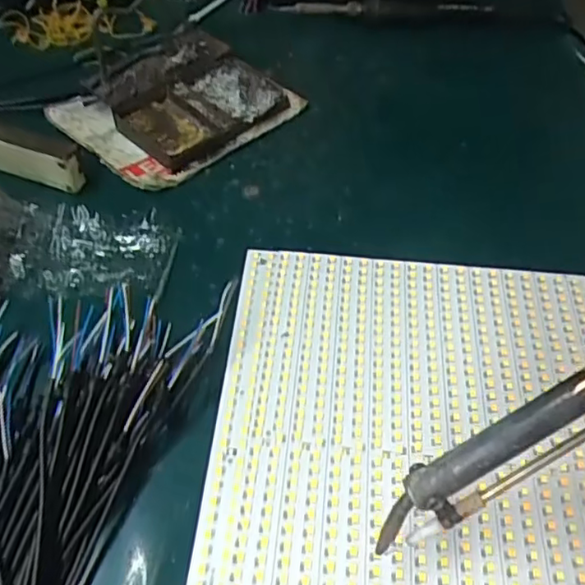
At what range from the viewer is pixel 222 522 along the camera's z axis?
0.835ft

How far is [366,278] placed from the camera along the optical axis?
0.342 meters

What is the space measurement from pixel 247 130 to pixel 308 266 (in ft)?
0.429

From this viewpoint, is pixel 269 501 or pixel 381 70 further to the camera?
pixel 381 70

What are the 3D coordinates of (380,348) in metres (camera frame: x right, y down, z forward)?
(0.044, 0.029, 0.312)

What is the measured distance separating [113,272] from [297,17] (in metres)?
0.302

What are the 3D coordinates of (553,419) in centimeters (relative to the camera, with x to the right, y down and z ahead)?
(8.6, 4.2, 20.2)

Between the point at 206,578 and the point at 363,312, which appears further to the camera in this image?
the point at 363,312

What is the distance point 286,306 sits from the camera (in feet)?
1.077

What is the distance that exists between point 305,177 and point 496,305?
152 millimetres

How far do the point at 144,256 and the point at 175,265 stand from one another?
19mm

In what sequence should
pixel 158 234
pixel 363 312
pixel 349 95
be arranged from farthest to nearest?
1. pixel 349 95
2. pixel 158 234
3. pixel 363 312

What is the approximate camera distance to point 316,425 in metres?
0.283

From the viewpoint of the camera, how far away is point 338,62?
50.3 centimetres

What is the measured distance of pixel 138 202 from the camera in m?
0.382

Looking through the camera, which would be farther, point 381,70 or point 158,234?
point 381,70

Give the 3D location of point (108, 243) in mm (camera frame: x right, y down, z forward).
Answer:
(-108, -29, 358)

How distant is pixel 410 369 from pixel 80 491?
0.161 m

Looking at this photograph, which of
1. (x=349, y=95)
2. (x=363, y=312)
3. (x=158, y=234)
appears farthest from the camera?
(x=349, y=95)

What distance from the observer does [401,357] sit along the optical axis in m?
0.309

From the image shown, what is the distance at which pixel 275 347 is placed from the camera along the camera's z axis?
0.311 m

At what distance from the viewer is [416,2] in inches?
20.27

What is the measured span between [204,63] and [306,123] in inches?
3.43
